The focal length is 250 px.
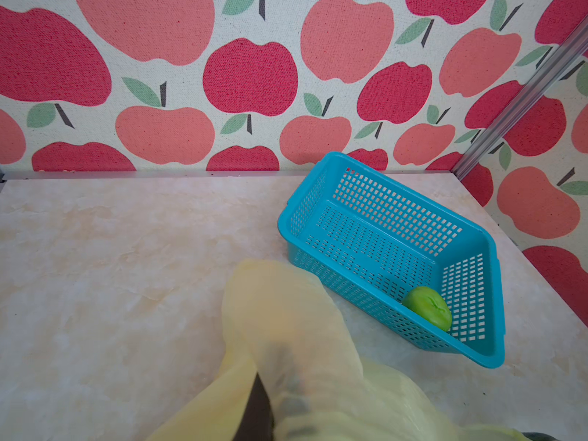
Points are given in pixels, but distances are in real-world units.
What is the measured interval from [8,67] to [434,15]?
2.410ft

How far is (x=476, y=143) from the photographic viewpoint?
78.2cm

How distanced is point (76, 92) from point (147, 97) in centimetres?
11.1

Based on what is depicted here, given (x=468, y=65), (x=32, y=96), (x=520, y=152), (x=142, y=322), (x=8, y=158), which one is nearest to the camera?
(x=142, y=322)

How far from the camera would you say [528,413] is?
1.393ft

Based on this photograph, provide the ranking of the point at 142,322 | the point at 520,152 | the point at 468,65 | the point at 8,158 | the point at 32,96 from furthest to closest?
the point at 520,152 > the point at 468,65 > the point at 8,158 > the point at 32,96 > the point at 142,322

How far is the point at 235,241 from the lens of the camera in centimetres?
46.9

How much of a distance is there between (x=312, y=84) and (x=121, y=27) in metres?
0.342

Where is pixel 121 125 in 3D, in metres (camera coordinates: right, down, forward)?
(-0.336, -0.173, 0.454)

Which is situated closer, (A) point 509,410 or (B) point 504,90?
(A) point 509,410

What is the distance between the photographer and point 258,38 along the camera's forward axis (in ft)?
1.383

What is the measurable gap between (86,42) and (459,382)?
774 millimetres

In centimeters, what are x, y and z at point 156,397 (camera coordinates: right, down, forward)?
(-17.6, 21.1, 30.6)

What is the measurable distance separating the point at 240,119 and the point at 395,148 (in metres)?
0.449

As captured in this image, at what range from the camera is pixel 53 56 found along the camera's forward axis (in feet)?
1.150

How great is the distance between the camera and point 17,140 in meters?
0.418

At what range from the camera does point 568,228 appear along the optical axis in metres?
0.633

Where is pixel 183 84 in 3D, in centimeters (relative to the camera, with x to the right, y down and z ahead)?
(-20.4, -23.4, 43.7)

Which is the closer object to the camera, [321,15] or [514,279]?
[321,15]

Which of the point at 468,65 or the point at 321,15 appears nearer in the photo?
the point at 321,15

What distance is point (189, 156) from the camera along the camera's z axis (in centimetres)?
54.6

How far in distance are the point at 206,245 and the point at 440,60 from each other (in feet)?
2.032

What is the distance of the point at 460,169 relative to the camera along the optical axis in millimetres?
837
